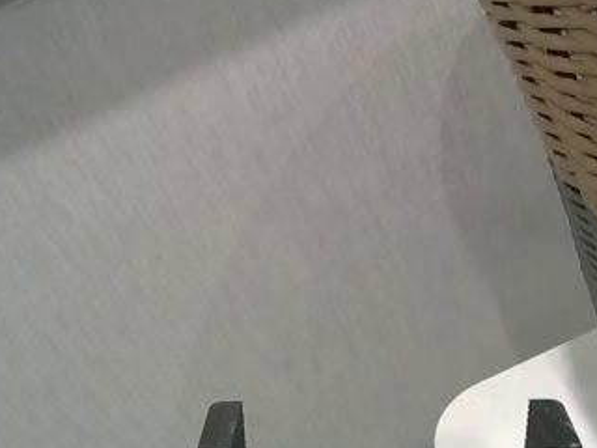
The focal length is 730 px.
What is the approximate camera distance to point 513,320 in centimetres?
66.2

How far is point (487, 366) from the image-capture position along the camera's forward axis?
2.237 feet

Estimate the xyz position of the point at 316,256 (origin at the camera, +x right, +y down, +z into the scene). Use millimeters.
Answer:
(15, 26, 597)

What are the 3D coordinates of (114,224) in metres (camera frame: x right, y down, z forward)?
(-0.136, 0.000, 0.555)

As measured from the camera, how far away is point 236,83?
524 millimetres

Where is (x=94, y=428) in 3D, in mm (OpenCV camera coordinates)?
(-172, 172, 632)

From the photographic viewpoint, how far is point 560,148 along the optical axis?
279mm

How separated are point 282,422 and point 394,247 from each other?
0.196 meters

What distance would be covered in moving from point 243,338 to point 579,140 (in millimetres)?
411

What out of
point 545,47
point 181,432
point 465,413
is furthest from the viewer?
point 181,432

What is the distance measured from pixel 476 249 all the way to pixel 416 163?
0.334 feet

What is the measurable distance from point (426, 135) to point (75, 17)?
10.53 inches

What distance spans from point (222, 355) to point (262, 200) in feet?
0.477

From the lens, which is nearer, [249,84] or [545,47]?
[545,47]

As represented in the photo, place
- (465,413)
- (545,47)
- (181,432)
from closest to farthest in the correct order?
(545,47), (465,413), (181,432)

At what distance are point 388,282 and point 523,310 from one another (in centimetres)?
13.7

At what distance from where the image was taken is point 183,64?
1.679 feet

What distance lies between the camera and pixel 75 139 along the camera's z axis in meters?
0.522

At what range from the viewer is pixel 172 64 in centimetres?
51.0

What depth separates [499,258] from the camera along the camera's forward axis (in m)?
0.629

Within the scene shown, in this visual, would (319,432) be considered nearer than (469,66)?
No

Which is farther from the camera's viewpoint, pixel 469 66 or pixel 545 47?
pixel 469 66

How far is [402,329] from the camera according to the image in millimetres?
646
